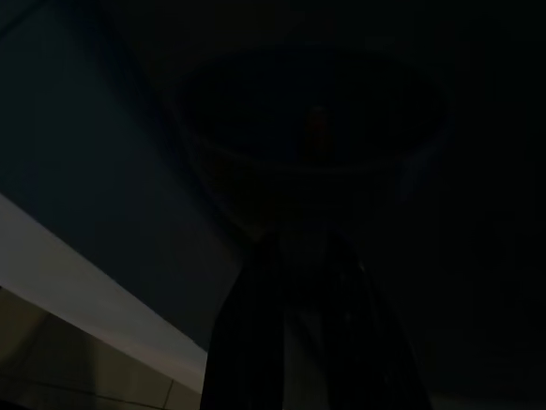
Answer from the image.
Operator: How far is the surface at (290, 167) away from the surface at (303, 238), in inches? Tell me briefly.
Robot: approx 0.8 inches
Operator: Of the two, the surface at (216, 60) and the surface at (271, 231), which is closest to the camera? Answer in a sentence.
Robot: I'd say the surface at (271, 231).
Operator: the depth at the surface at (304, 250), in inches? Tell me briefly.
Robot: Roughly 3.7 inches from the viewpoint.
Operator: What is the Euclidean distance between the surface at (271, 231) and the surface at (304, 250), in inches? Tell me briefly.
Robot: roughly 0.4 inches
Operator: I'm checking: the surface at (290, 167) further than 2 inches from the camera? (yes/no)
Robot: Yes
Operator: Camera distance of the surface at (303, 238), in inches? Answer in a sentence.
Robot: I'd estimate 3.7 inches.
